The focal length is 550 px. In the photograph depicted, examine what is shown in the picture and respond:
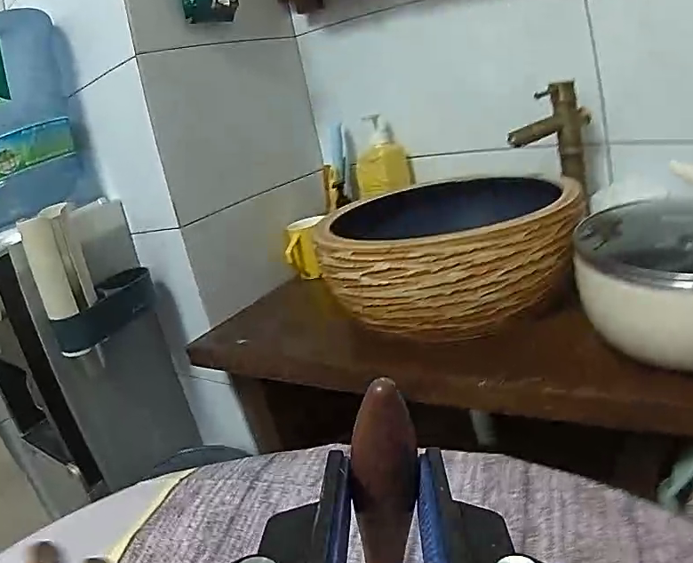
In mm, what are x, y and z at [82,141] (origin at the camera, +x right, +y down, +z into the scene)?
(-504, -272, 934)

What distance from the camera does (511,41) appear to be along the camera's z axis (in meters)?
0.84

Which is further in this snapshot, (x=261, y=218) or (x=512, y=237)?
(x=261, y=218)

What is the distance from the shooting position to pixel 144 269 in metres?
0.92

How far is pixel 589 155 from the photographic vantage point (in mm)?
845

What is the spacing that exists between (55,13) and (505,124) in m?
0.88

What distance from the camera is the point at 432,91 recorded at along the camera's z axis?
96.2 cm

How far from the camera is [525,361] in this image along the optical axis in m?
0.59

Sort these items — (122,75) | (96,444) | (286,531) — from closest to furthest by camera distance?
(286,531) < (122,75) < (96,444)

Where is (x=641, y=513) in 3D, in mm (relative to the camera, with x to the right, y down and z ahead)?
(218, 170, 335)

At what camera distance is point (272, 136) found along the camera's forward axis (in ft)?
3.39

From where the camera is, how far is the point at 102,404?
911 millimetres

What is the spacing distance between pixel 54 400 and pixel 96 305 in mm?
203

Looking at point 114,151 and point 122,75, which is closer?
point 122,75

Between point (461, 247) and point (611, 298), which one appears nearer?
point (611, 298)

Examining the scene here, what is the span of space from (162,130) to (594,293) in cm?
68.9

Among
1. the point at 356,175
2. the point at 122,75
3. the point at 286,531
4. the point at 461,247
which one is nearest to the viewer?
the point at 286,531

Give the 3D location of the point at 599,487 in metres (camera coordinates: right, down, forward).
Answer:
(0.198, 0.161, 0.375)

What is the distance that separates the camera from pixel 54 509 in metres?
1.10

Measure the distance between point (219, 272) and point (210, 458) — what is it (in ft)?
1.18

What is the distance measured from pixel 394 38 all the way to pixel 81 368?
82.4cm

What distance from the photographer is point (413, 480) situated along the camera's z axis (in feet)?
0.38

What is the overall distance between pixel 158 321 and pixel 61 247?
0.30 meters
